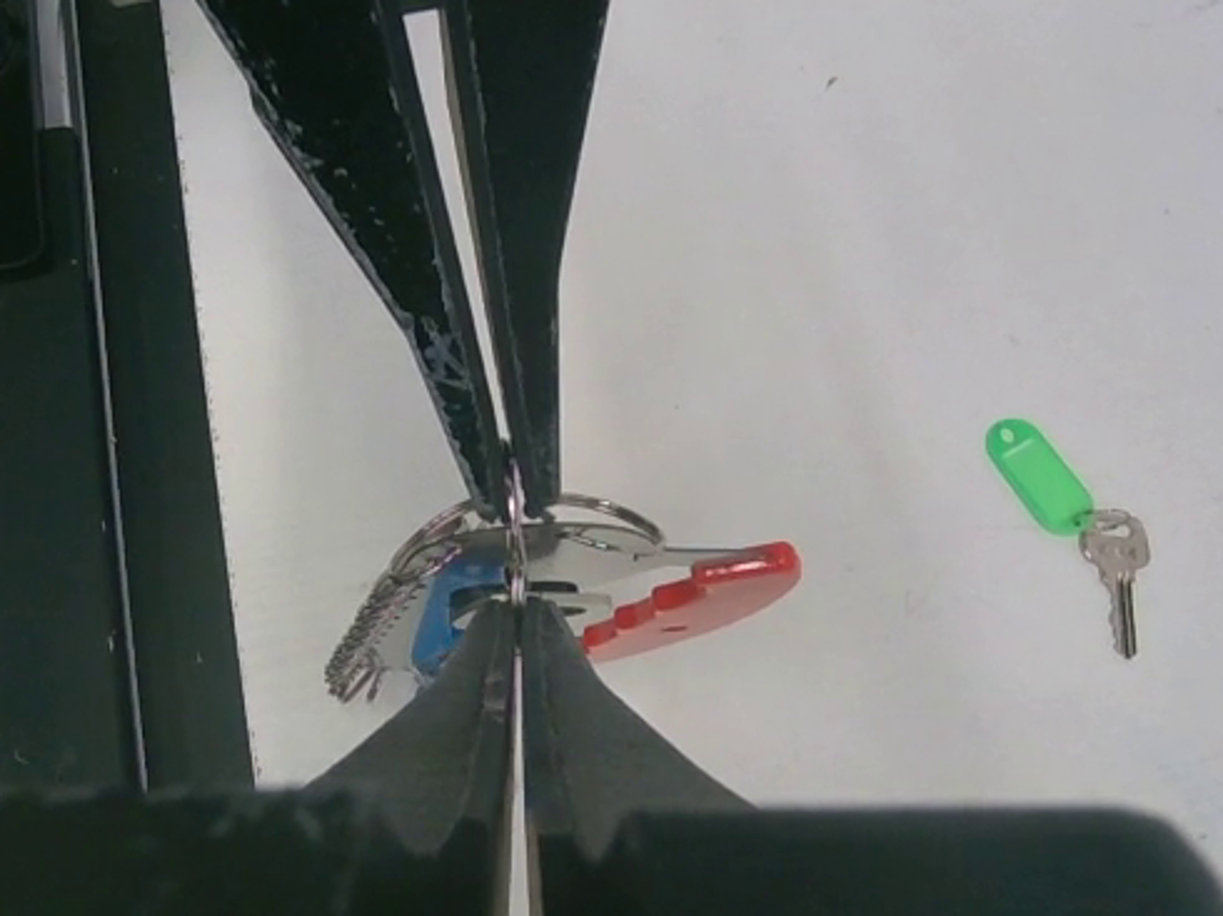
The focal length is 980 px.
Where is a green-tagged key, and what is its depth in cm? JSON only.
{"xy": [1019, 450], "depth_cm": 35.6}
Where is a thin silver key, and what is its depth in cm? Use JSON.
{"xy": [1114, 547], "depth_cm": 34.8}
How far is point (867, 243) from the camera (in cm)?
38.5
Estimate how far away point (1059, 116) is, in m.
0.41
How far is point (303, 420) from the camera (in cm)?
34.3
